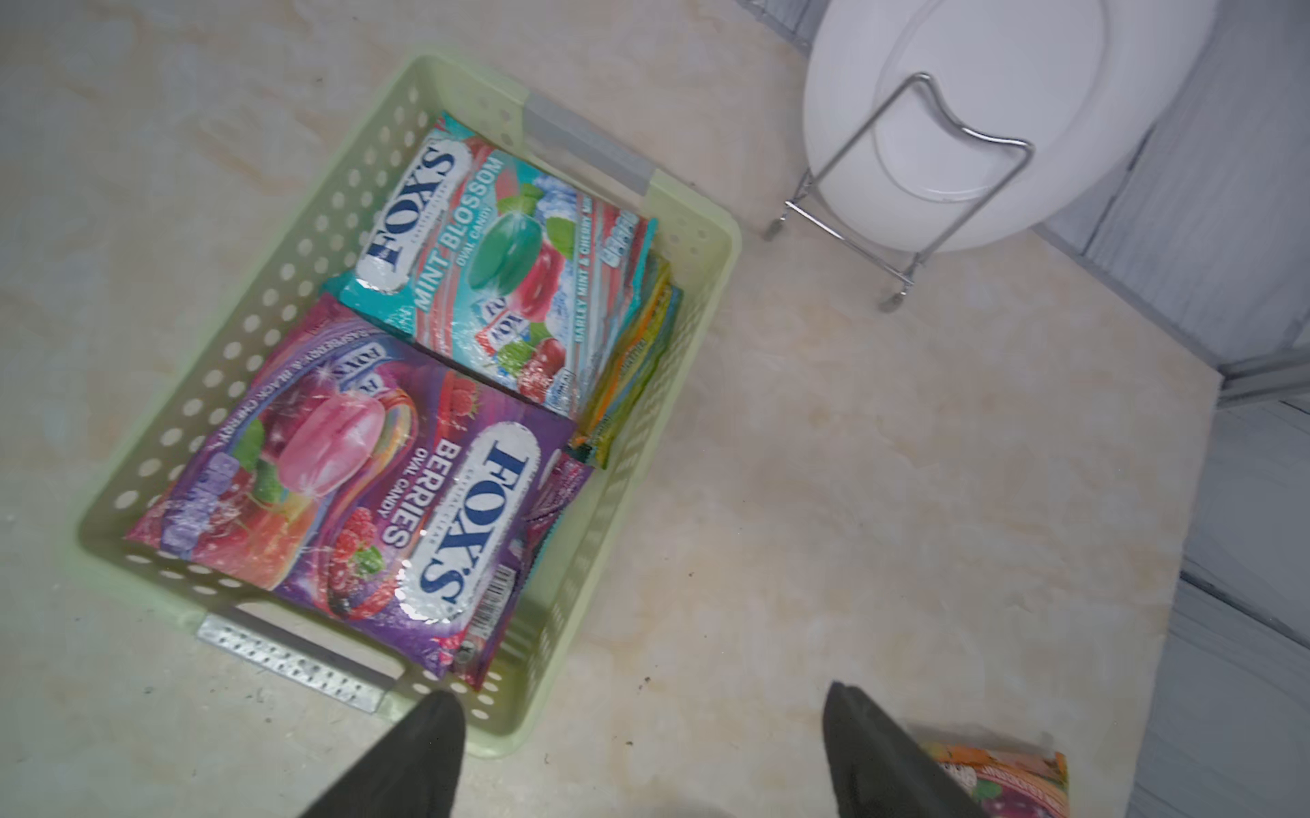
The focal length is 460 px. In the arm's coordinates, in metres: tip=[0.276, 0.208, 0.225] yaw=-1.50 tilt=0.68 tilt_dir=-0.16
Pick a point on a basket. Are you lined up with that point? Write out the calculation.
Basket: at (439, 83)
Spot straight below the gripper: (588, 585)
Offset right in the picture ≈ -0.101 m
Offset up in the picture ≈ 0.280 m
Picture right, in the arm's axes = (cos(yaw), sin(yaw)) = (cos(-1.50), sin(-1.50)) = (0.071, -0.997)
Picture up, in the arm's axes = (-sin(yaw), cos(yaw)) = (0.997, 0.071)
Move = offset right * picture right + offset up * picture up = -0.101 * (0.071, -0.997) + 0.280 * (0.997, 0.071) = (0.272, 0.121) m
Target = tip + move = (0.276, 0.208) + (0.272, 0.121) = (0.548, 0.329) m
Distance to move = sqrt(0.272^2 + 0.121^2) = 0.298 m
Lined up (within 0.02 m)? 0.298 >= 0.02, so no
